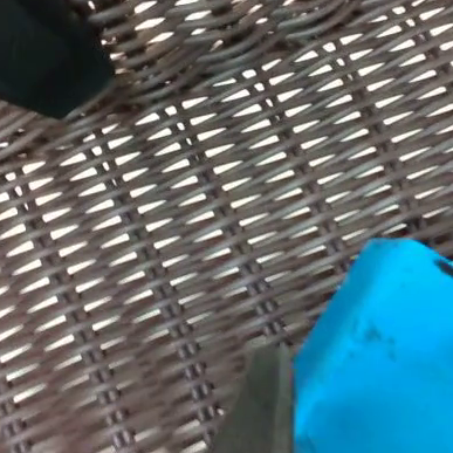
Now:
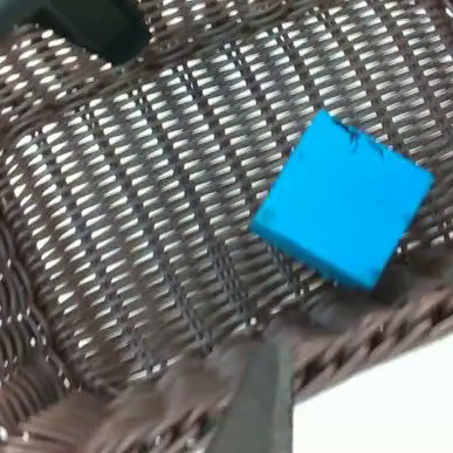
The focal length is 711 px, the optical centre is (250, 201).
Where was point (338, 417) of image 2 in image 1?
out of view
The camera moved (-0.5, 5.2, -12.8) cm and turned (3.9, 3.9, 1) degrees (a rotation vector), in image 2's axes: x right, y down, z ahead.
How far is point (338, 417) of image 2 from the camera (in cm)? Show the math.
Same point in image 1: out of view, so can't triangulate
Estimated depth ≈ 41.6 cm
